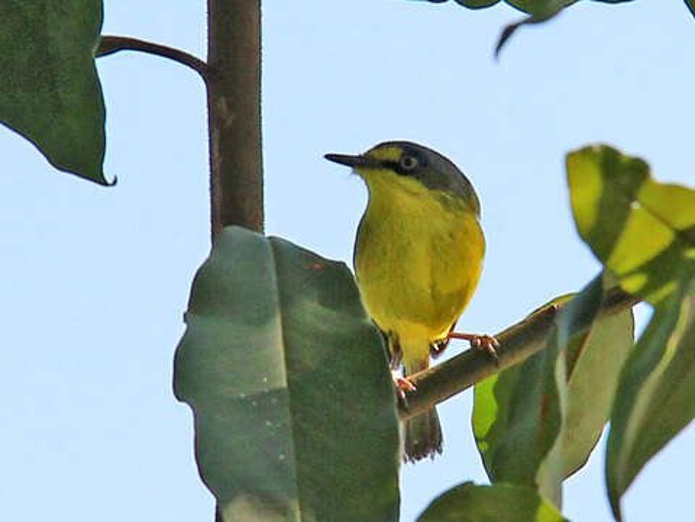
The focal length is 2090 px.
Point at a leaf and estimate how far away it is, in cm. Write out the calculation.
Position in the image: (552, 409)
Opposite edges: (497, 482), (601, 279)
Apparent span = sqrt((601 - 497)**2 + (482 - 279)**2) = 228 px
Real span ~ 5.6 cm
Distance from the camera = focal length * real span / apparent span = 2090 * 5.6 / 228 = 51.3 cm
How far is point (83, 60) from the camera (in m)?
0.601
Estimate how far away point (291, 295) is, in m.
0.576
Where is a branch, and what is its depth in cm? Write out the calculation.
Position in the image: (485, 366)
Opposite edges: (398, 406), (621, 290)
Apparent span = sqrt((621 - 398)**2 + (406 - 290)**2) = 251 px
Real span ~ 7.5 cm
Distance from the camera = focal length * real span / apparent span = 2090 * 7.5 / 251 = 62.5 cm
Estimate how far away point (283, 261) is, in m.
0.583
